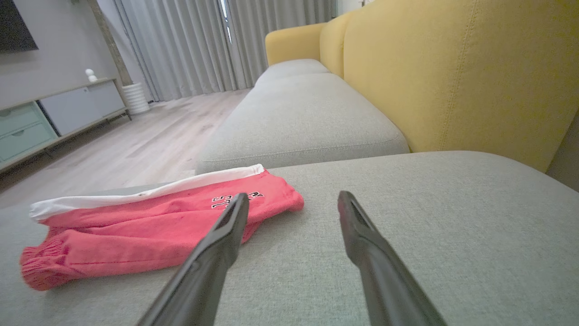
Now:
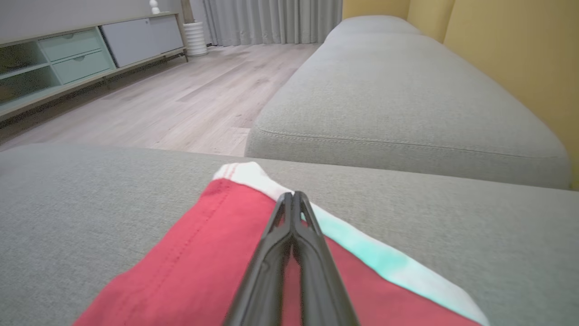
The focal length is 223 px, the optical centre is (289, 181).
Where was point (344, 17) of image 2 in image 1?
[270, 64]
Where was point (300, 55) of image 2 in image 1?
[238, 100]
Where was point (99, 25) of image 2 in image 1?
[37, 99]
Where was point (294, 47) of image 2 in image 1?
[233, 93]
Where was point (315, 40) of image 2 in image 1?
[250, 85]
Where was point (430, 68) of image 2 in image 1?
[321, 99]
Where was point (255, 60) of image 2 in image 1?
[198, 109]
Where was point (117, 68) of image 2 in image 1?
[59, 136]
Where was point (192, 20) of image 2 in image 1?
[131, 82]
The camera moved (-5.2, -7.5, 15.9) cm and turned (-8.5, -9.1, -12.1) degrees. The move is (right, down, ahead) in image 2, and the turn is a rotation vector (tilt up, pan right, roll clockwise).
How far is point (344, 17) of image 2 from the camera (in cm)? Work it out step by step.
In image 1: (270, 64)
Lens distortion: small
Without the rotation = (270, 64) rotated by (8.5, 9.1, 12.1) degrees = (337, 19)
Disparity in x = 337 - 344 = -7 px, too small to triangulate
Depth by eye ≈ 213.9 cm
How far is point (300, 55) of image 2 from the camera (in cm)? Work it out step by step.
In image 1: (238, 100)
Lens distortion: small
Without the rotation = (238, 100) rotated by (8.5, 9.1, 12.1) degrees = (294, 56)
Disparity in x = 294 - 300 = -6 px, too small to triangulate
Depth by eye ≈ 243.3 cm
